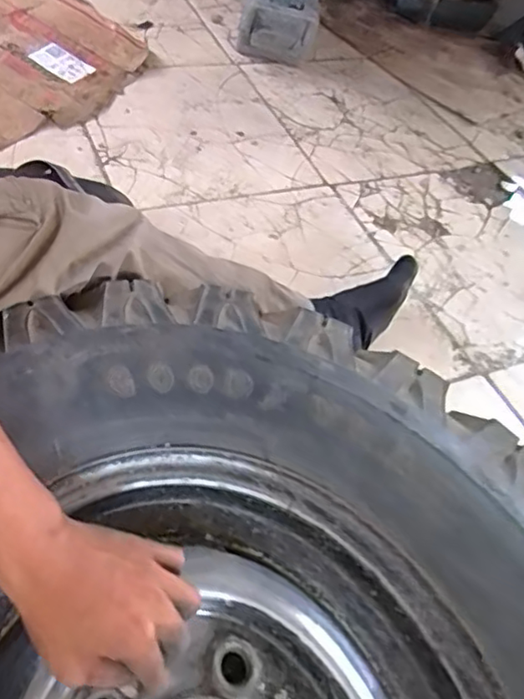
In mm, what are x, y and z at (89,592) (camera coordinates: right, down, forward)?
(-108, 143, 385)

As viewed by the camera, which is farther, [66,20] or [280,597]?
[66,20]

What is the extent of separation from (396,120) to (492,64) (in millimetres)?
374

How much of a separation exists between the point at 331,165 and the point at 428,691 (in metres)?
0.80

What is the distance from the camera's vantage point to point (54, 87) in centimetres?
97.3

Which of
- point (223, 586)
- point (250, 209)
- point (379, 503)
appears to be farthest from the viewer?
point (250, 209)

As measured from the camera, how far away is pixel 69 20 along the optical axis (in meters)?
1.08

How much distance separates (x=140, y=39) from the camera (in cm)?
110.6

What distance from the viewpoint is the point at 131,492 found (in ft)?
1.68

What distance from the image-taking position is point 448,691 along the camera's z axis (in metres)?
0.52

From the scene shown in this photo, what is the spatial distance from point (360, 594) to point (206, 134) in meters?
0.78

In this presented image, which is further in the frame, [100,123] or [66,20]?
[66,20]

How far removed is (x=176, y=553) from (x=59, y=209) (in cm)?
32.0

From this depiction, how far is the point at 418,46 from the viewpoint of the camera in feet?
4.40

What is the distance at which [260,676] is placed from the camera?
0.48 m

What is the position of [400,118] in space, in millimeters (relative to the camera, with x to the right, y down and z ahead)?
(277, -473, 1194)

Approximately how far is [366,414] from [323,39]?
1.10m

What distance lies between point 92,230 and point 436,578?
0.41 metres

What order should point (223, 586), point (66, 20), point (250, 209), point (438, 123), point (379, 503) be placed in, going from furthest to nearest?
point (438, 123) → point (66, 20) → point (250, 209) → point (379, 503) → point (223, 586)

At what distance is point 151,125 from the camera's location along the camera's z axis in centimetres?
100.1

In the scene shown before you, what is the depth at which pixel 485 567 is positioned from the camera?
1.714 ft

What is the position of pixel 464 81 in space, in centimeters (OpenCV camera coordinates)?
(44.0, -59.5, 130.6)
